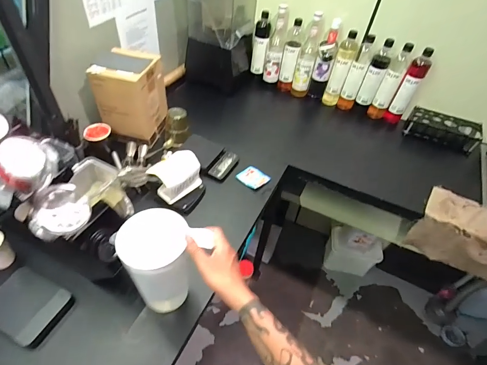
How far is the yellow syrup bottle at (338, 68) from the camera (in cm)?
121.8
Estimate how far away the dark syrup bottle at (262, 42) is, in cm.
129.1
